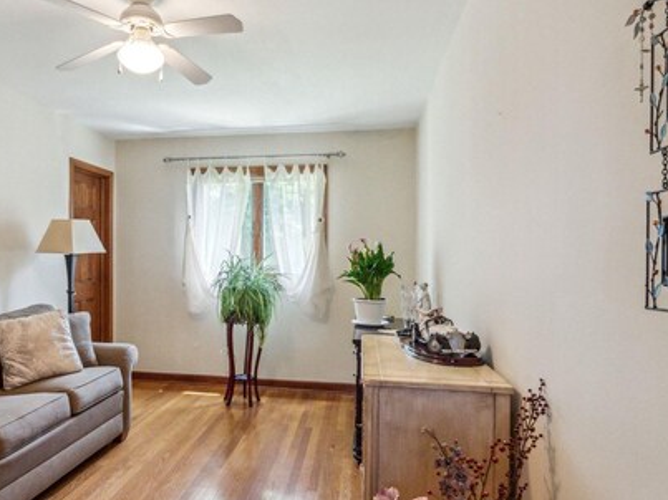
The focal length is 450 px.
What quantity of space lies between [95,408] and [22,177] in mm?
1894

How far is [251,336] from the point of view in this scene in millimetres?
4016

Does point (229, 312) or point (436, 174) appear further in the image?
point (229, 312)

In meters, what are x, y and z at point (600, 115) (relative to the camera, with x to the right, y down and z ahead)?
(0.55, -0.29, 1.08)

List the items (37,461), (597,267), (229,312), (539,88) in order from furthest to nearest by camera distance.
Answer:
(229,312), (37,461), (539,88), (597,267)

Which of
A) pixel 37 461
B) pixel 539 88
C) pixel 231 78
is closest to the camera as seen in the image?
pixel 539 88

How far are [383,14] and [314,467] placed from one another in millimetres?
2598

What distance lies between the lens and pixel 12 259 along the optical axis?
3.03 metres

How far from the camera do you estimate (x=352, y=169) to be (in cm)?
442

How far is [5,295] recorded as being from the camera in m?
2.94

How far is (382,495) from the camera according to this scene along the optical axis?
1.19 metres

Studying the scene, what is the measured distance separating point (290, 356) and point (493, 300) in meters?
2.84

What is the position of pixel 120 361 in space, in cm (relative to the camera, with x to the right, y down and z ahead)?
(-151, 79, 296)

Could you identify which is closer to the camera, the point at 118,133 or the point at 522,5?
the point at 522,5

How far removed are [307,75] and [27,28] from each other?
1679 millimetres

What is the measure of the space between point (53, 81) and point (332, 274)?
2.82 metres

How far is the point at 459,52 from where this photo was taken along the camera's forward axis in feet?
7.98

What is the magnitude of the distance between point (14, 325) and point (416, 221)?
3343 mm

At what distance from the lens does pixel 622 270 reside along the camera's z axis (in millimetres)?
987

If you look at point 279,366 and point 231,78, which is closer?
point 231,78

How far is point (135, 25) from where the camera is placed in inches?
76.6

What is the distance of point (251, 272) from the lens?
4.02 metres

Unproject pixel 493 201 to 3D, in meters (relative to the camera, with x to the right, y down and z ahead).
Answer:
(0.59, -0.18, 1.86)
